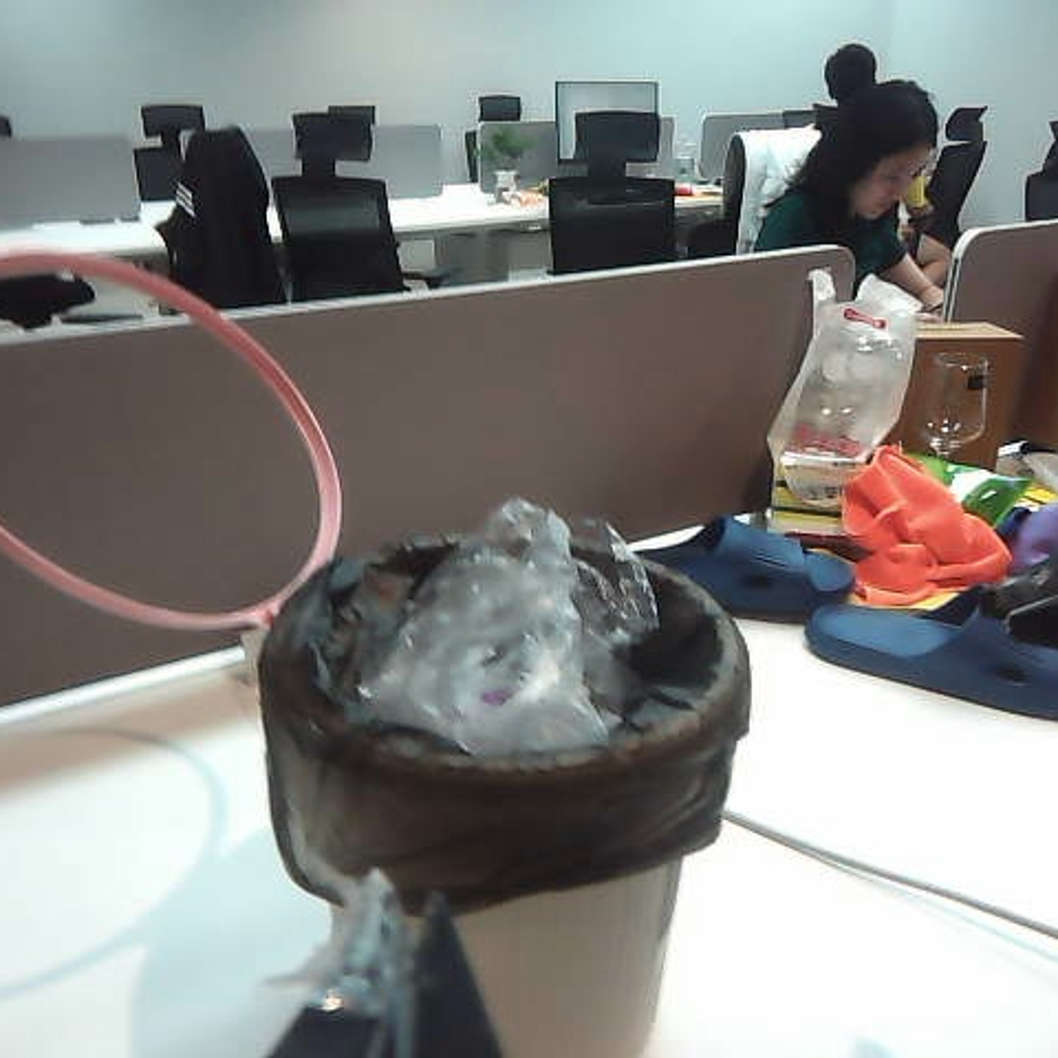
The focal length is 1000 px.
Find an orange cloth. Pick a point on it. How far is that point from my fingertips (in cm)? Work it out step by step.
Where the fingertips would meet: pixel (405, 933), depth ≈ 9.5 cm
Orange cloth: pixel (915, 532), depth ≈ 109.0 cm
Forward = object depth - fingertip depth = 109.0 - 9.5 = 99.5 cm
Right of the fingertips ≈ 45.7 cm
Down from the fingertips ≈ -3.8 cm
Total distance = √(forward² + right² + down²) = √(99.5² + 45.7² + (-3.8)²) = 109.6 cm
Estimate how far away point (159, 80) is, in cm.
520.5
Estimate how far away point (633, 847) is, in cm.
45.2
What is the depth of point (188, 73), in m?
5.240
